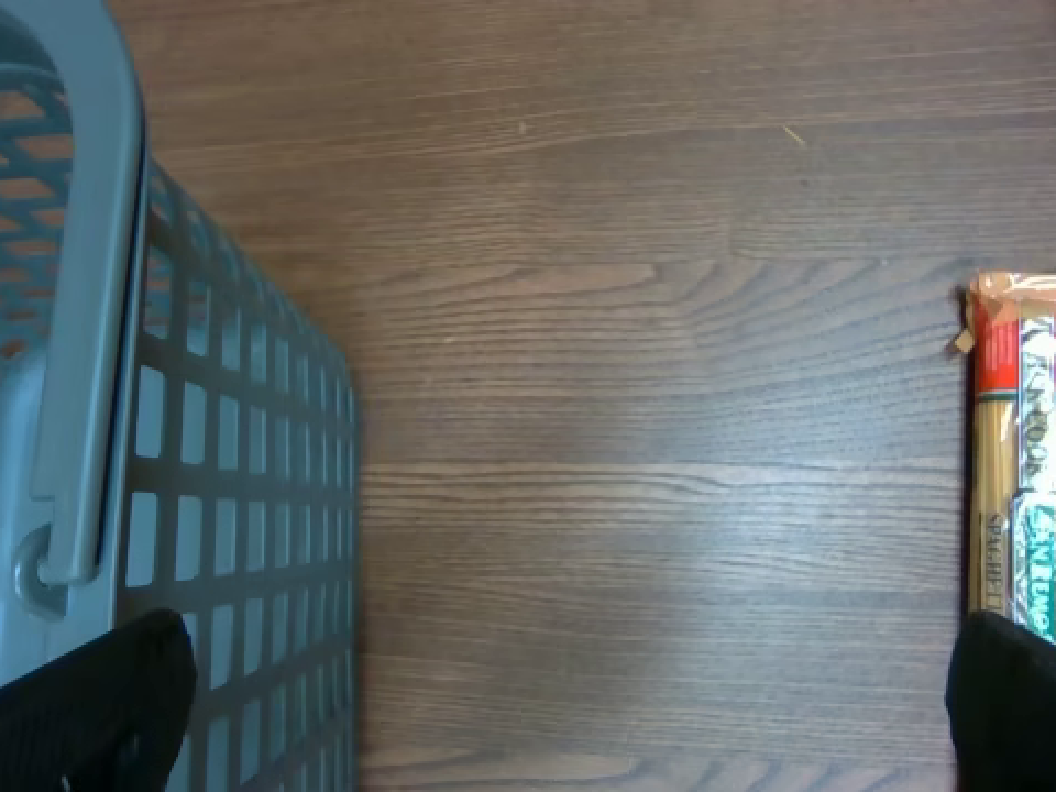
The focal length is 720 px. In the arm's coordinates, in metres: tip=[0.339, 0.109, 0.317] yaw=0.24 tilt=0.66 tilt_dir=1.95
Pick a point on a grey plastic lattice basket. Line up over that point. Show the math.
Grey plastic lattice basket: at (104, 403)
Where the gripper would land: (617, 570)
Error right in the picture ≈ -0.107 m
Error up in the picture ≈ 0.044 m
Picture right, in the arm's axes = (cos(yaw), sin(yaw)) = (cos(0.24), sin(0.24)) = (0.971, 0.238)
Picture up, in the arm's axes = (-sin(yaw), cos(yaw)) = (-0.238, 0.971)
Move = error right × picture right + error up × picture up = -0.107 × (0.971, 0.238) + 0.044 × (-0.238, 0.971) = (-0.114, 0.017) m
Target = tip + move = (0.339, 0.109) + (-0.114, 0.017) = (0.225, 0.126) m
Distance to move = √((-0.114)² + 0.017²) = 0.115 m
Lined up to begin with (within 0.02 m)? 0.115 ≥ 0.02, so no
